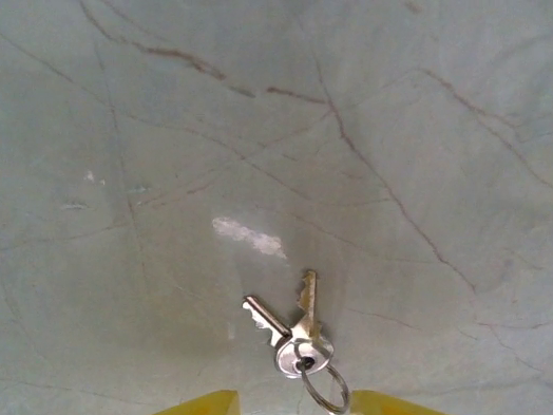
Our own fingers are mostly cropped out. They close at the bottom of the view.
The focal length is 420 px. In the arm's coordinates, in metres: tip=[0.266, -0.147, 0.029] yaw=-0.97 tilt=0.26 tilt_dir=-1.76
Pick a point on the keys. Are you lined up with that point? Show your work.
Keys: pixel (296, 340)
Where the gripper would land: (284, 366)
Offset right in the image: about 0.003 m
Offset up in the image: about 0.009 m
Image right, in the arm's axes = (cos(yaw), sin(yaw)) = (cos(-0.97), sin(-0.97)) = (0.565, -0.825)
Image up, in the arm's axes = (-sin(yaw), cos(yaw)) = (0.825, 0.565)
Move = offset right * image right + offset up * image up = 0.003 * (0.565, -0.825) + 0.009 * (0.825, 0.565) = (0.009, 0.003) m
Target = tip + move = (0.266, -0.147) + (0.009, 0.003) = (0.275, -0.144) m
Length of the move = sqrt(0.009^2 + 0.003^2) = 0.009 m
Lined up (within 0.02 m)? 0.009 < 0.02, so yes
